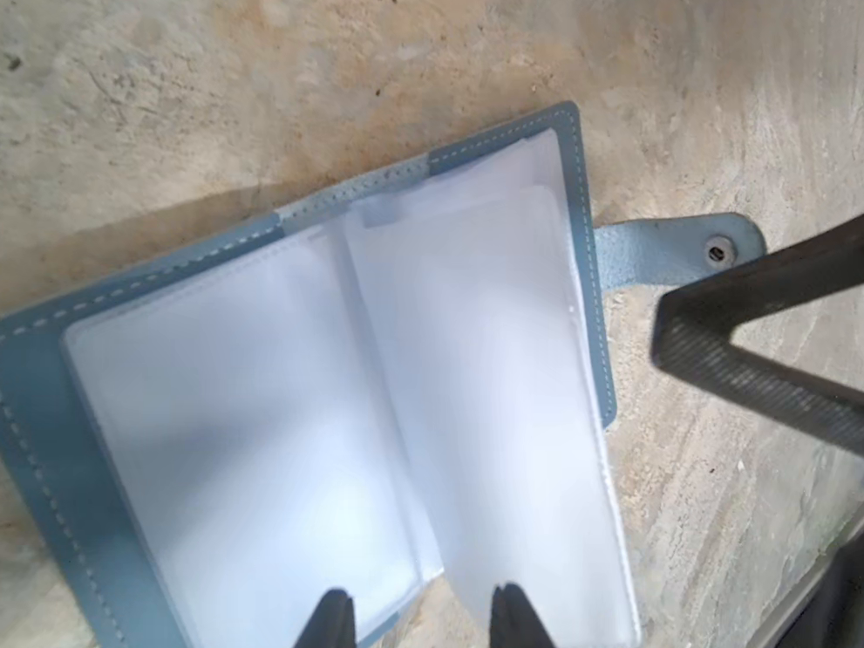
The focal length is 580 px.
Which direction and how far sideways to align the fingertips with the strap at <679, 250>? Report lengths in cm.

right 8.3

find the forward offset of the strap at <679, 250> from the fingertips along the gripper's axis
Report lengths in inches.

4.1

